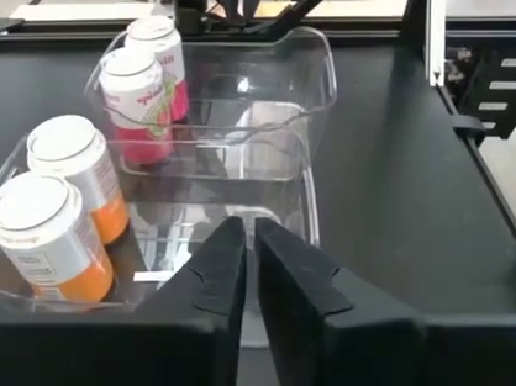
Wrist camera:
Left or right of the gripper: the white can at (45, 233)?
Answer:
left
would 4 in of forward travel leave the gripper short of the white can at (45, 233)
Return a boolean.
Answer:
true
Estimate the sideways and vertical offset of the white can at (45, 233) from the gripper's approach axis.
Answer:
5.1 in left / 3.3 in down
